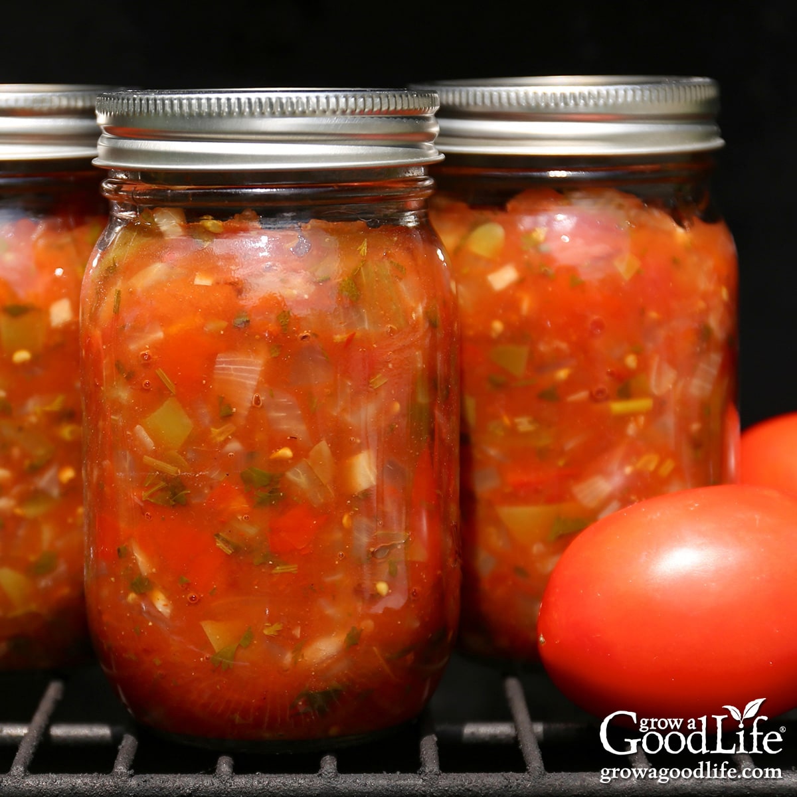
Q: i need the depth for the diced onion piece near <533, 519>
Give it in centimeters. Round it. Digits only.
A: 42
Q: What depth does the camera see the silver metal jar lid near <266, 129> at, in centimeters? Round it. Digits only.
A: 36
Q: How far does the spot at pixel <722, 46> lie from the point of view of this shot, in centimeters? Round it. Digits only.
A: 49
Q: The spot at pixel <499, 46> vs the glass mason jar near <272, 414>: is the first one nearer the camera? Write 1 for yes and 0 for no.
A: 0
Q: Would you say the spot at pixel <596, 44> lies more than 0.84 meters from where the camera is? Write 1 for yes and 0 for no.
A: 0
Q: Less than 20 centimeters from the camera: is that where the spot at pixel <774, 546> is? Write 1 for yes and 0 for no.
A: 0
